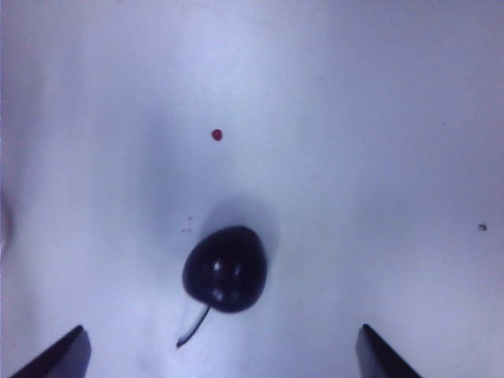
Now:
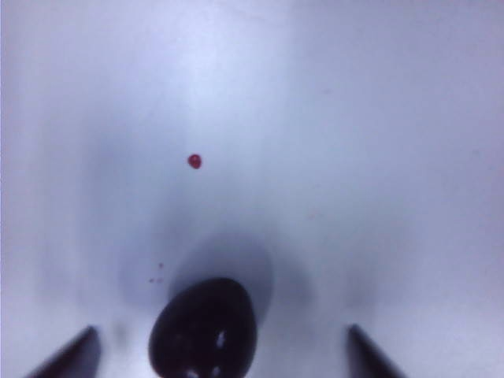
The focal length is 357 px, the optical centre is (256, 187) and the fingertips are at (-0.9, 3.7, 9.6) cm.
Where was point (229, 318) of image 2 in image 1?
[245, 255]
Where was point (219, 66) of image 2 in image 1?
[237, 61]
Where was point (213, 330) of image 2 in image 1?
[232, 263]
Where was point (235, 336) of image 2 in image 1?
[249, 269]
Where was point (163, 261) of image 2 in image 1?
[192, 215]
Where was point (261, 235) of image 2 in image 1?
[268, 201]
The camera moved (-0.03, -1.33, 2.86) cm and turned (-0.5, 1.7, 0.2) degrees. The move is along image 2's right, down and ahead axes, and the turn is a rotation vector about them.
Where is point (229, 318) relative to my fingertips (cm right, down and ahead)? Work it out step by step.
Match in image 1: (245, 255)
Lens distortion: small
Without the rotation = (245, 255) rotated by (0.5, -1.7, -0.2) degrees = (235, 252)
Disparity in y = 252 − 318 = -66 px
Pixels from centre = 252 − 187 = 65 px
Depth = (focal length × move down − pixels from centre × move ahead) ÷ disparity = (357 × (-1.33) − 65 × 2.86) ÷ (-66) = (-474.81 − 185.9) ÷ (-66) = -660.71 ÷ (-66) = 10.0 cm
Right of the camera = (x − centre x) × depth ÷ focal length = (229 − 256) × 10.0 ÷ 357 = -0.8 cm
Down from the camera = (y − centre y) × depth ÷ focal length = (318 − 187) × 10.0 ÷ 357 = 3.7 cm
From the fingertips = (right, down, depth) − fingertips = (-0.8, 3.7, 10.0) − (-0.9, 3.7, 9.6) = (0.1, 0.0, 0.4) cm
Would the fingertips close on that exact spot? yes
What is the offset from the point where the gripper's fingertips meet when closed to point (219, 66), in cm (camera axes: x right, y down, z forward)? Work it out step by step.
Match in image 1: (237, 61)
Lens distortion: small, but there's too little parallax to triangulate reliably
Estimated depth ≈ 10.9 cm
Right of the camera = (x − centre x) × depth ÷ focal length = (219 − 256) × 10.9 ÷ 357 = -1.1 cm
Down from the camera = (y − centre y) × depth ÷ focal length = (66 − 187) × 10.9 ÷ 357 = -3.7 cm
From the fingertips = (right, down, depth) − fingertips = (-1.1, -3.7, 10.9) − (-0.9, 3.7, 9.6) = (-0.2, -7.4, 1.3) cm
Would the fingertips close on that exact spot? no
